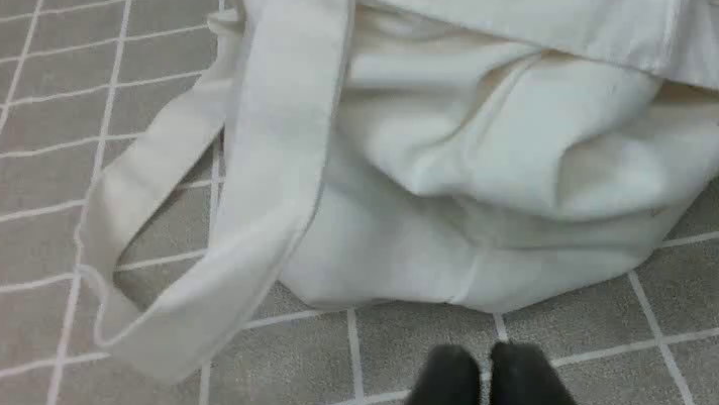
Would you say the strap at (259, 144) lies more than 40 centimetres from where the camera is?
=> no
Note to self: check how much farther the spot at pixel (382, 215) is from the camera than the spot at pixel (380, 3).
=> 4.6 centimetres
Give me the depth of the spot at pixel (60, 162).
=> 39.4 centimetres
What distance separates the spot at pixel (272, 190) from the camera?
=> 21.2 centimetres
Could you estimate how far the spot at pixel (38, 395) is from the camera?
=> 30.5 centimetres
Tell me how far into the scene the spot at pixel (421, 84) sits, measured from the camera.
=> 21.3 centimetres
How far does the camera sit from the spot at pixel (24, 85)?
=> 44.1 centimetres
